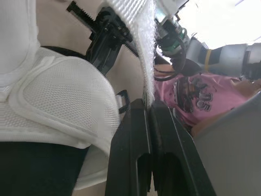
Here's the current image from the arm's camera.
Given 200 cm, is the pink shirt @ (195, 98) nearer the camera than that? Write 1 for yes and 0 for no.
1
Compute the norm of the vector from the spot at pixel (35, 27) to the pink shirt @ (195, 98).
around 86.7 cm
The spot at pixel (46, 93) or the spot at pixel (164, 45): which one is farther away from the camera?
the spot at pixel (164, 45)
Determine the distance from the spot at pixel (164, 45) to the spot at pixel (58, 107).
around 25.5 cm
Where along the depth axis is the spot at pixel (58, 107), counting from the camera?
around 10.7 cm
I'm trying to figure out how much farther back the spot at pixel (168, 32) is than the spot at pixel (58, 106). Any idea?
around 18.0 cm
